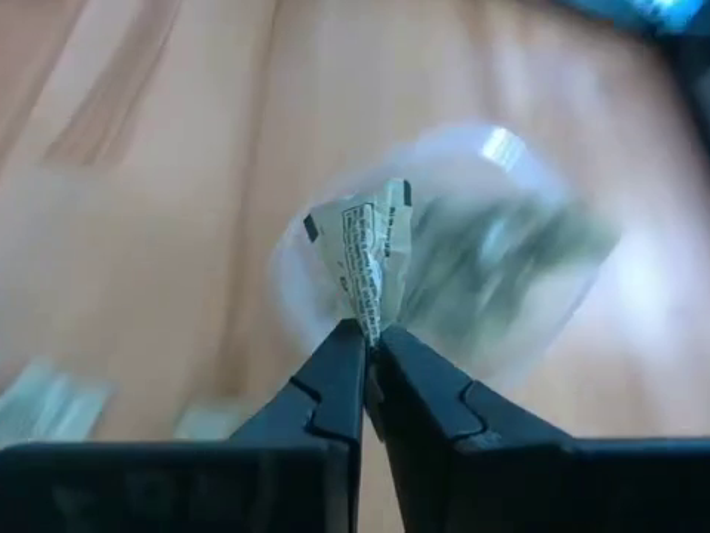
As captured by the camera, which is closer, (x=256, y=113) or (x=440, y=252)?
(x=440, y=252)

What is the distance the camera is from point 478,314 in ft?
0.674

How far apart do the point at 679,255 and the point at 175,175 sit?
316 mm

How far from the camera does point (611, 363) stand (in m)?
0.258

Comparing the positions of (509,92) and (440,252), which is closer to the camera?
(440,252)

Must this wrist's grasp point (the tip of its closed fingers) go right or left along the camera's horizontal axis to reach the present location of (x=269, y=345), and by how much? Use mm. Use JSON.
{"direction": "left", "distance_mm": 40}

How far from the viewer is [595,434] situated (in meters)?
0.232

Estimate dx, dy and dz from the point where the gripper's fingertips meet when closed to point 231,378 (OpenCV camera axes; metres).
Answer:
(-0.053, 0.025, 0.073)

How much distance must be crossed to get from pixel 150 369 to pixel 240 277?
52 millimetres

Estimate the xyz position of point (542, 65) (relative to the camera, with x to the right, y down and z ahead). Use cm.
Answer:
(14.6, -15.7, 38.3)

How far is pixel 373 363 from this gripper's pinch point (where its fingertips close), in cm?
1.5

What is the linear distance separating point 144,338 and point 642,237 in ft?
1.002

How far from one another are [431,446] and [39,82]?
24.0 cm

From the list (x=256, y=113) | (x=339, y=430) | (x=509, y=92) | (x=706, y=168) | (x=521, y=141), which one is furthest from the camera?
(x=706, y=168)

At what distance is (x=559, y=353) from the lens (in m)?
0.248

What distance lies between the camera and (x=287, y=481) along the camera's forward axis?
0.035m

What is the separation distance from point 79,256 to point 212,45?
0.148 m

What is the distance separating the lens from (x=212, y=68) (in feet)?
0.839

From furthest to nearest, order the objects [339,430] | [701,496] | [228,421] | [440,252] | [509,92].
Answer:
[509,92] > [440,252] > [228,421] > [339,430] > [701,496]

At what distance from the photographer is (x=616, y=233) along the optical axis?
31.2 centimetres

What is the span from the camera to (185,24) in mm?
266

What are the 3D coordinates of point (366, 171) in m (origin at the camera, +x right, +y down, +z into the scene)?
(0.006, -0.051, 0.260)

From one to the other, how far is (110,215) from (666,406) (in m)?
0.287

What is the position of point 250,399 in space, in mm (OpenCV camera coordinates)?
(-40, 50, 182)

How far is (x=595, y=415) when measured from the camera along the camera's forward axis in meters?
0.237

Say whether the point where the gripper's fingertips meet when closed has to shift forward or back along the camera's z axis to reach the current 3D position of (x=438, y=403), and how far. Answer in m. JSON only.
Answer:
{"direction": "back", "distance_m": 0.040}

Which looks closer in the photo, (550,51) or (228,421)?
(228,421)
